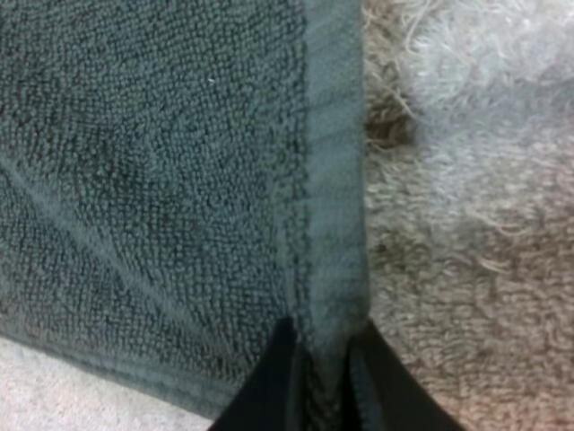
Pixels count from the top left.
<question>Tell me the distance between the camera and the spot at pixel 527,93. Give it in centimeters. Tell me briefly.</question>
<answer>Looks like 9.7 cm.</answer>
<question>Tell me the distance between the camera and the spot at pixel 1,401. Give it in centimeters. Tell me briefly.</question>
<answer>Looks like 17.6 cm.</answer>
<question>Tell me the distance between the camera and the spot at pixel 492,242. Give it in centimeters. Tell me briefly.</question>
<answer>Looks like 10.4 cm.</answer>
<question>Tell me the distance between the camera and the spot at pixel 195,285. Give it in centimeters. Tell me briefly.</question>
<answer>Looks like 13.2 cm.</answer>
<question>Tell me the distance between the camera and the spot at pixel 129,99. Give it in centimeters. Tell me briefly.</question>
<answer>Looks like 13.2 cm.</answer>
